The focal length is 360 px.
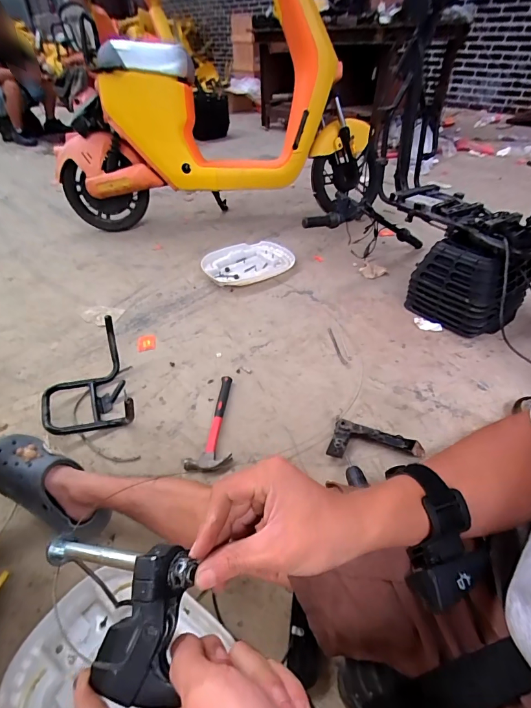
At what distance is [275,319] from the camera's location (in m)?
1.166

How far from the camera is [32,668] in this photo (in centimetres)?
52.6

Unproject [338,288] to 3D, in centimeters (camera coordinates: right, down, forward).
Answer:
(26.3, -23.8, 130.6)

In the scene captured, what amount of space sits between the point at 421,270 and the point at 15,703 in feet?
4.113

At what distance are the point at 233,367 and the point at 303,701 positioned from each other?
856 millimetres

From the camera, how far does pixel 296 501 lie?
0.252 meters

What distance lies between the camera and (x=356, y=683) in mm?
450

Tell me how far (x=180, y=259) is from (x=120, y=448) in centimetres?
87.7

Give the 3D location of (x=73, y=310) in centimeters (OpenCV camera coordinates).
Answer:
(-66.4, -14.9, 125.0)

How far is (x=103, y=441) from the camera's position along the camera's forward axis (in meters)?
0.844

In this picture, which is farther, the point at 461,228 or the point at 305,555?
the point at 461,228

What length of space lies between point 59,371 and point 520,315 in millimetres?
1388

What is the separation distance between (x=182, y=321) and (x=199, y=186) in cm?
79.5

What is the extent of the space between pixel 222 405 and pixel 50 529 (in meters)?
0.419

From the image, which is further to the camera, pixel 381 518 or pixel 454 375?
pixel 454 375

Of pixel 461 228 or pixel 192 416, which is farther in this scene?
pixel 461 228

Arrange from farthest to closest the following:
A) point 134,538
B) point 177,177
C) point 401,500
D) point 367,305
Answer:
1. point 177,177
2. point 367,305
3. point 134,538
4. point 401,500

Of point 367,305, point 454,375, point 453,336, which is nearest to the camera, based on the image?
point 454,375

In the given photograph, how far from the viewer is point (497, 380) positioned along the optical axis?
3.075 feet

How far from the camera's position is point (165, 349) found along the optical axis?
1.083m

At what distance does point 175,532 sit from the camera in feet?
1.862

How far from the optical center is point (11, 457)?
2.246ft

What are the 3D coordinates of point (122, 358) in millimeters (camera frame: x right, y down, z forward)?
(-424, 14, 1069)
